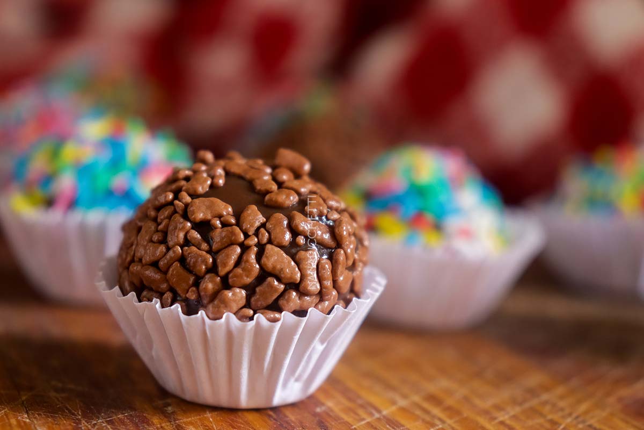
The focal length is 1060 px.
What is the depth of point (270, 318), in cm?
14.3
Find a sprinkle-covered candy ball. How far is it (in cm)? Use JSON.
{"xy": [95, 165], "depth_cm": 18.8}
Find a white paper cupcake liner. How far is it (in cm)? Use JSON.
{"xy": [238, 346], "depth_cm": 14.5}
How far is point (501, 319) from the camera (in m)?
0.209
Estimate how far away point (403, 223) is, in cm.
19.4
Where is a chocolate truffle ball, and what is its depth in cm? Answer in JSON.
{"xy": [243, 239], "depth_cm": 14.5}
